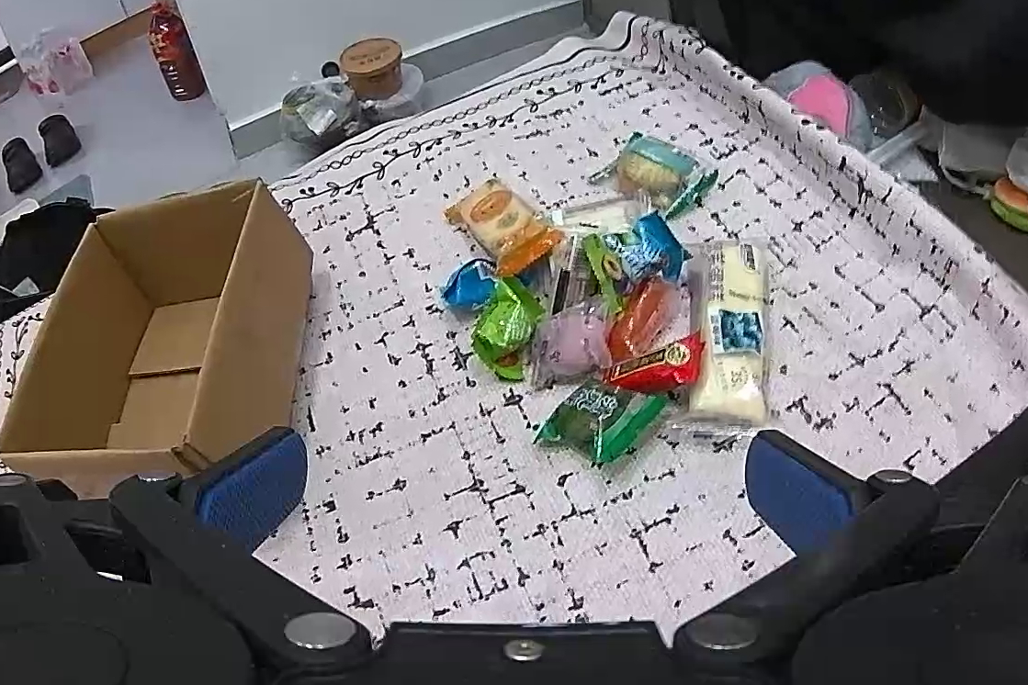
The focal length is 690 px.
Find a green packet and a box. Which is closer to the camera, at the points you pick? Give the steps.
Green packet: pixel (604, 419), depth ≈ 33.4 cm
Box: pixel (164, 357), depth ≈ 45.1 cm
Comparison: 33.4 < 45.1
Closer: green packet
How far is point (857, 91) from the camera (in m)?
0.526
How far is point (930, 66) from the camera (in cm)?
41.3
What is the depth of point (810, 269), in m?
0.412
